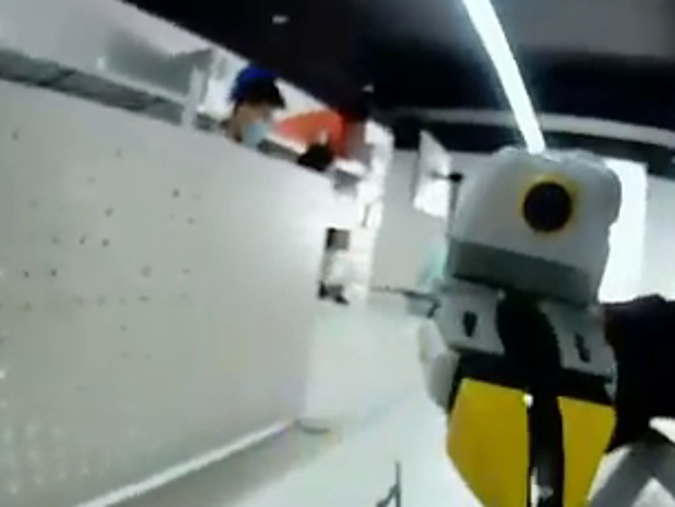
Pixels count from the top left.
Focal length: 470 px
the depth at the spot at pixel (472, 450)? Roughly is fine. 12cm
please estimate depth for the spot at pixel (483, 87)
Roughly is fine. 424cm
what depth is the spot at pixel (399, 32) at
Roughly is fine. 343cm
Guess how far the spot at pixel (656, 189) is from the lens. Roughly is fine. 446cm
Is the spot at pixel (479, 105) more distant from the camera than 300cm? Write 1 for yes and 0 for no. 1
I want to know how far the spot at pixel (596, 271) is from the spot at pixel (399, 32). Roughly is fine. 370cm
